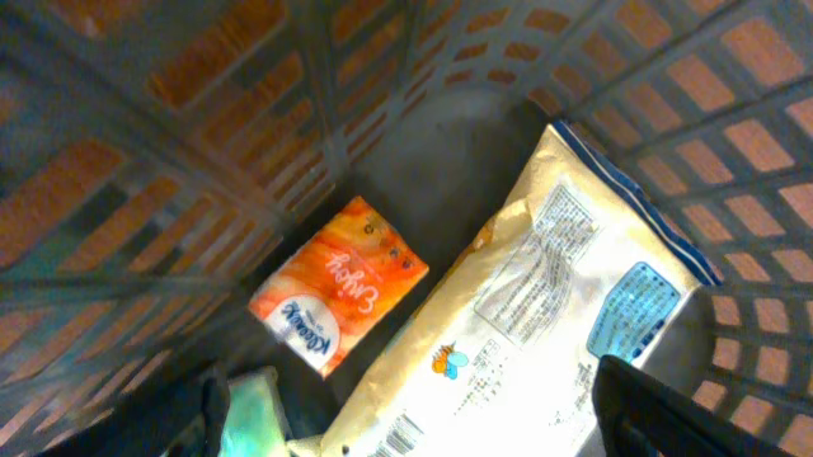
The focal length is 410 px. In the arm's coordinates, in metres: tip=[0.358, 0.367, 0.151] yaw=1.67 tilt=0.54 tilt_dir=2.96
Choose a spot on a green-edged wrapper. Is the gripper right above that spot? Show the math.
Green-edged wrapper: at (254, 405)
Where the gripper would land: (371, 315)
Offset right in the image ≈ -0.051 m
Offset up in the image ≈ -0.041 m
Image right, in the arm's axes = (cos(yaw), sin(yaw)) = (cos(1.67), sin(1.67)) = (-0.099, 0.995)
Image up, in the arm's axes = (-sin(yaw), cos(yaw)) = (-0.995, -0.099)
Move = offset right · image right + offset up · image up = -0.051 · (-0.099, 0.995) + (-0.041) · (-0.995, -0.099) = (0.046, -0.047) m
Goal = tip + move = (0.358, 0.367) + (0.046, -0.047) = (0.404, 0.320) m
Length of the move = √(0.046² + (-0.047)²) = 0.066 m
Lined up (within 0.02 m)? 0.066 ≥ 0.02, so no
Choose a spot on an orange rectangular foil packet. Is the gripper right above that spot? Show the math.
Orange rectangular foil packet: at (338, 302)
Where the gripper would land: (371, 315)
Offset right in the image ≈ -0.016 m
Offset up in the image ≈ 0.006 m
Image right, in the arm's axes = (cos(yaw), sin(yaw)) = (cos(1.67), sin(1.67)) = (-0.099, 0.995)
Image up, in the arm's axes = (-sin(yaw), cos(yaw)) = (-0.995, -0.099)
Move = offset right · image right + offset up · image up = -0.016 · (-0.099, 0.995) + 0.006 · (-0.995, -0.099) = (-0.004, -0.017) m
Goal = tip + move = (0.358, 0.367) + (-0.004, -0.017) = (0.354, 0.350) m
Length of the move = √((-0.004)² + (-0.017)²) = 0.017 m
Lined up (within 0.02 m)? 0.017 < 0.02, so yes
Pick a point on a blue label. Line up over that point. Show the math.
Blue label: at (635, 311)
Where the gripper would land: (371, 315)
Offset right in the image ≈ 0.141 m
Offset up in the image ≈ -0.001 m
Image right, in the arm's axes = (cos(yaw), sin(yaw)) = (cos(1.67), sin(1.67)) = (-0.099, 0.995)
Image up, in the arm's axes = (-sin(yaw), cos(yaw)) = (-0.995, -0.099)
Move = offset right · image right + offset up · image up = 0.141 · (-0.099, 0.995) + (-0.001) · (-0.995, -0.099) = (-0.013, 0.140) m
Goal = tip + move = (0.358, 0.367) + (-0.013, 0.140) = (0.345, 0.507) m
Length of the move = √((-0.013)² + 0.140²) = 0.141 m
Lined up before the move (within 0.02 m)? 0.141 ≥ 0.02, so no
